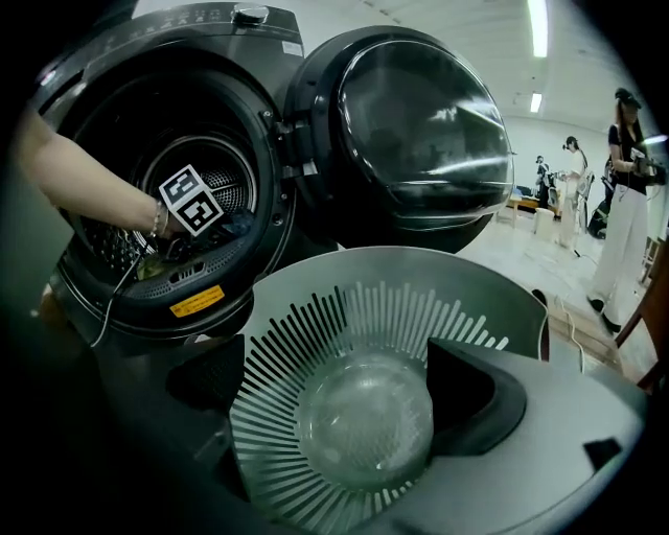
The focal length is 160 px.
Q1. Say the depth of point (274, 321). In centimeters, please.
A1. 23.3 centimeters

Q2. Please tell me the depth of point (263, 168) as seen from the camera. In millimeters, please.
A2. 218 millimeters

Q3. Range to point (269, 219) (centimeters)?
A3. 25.3 centimeters

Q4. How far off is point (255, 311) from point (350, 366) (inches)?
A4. 10.5 inches

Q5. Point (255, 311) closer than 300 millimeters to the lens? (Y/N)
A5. Y

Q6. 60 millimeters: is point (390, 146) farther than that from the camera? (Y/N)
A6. Y

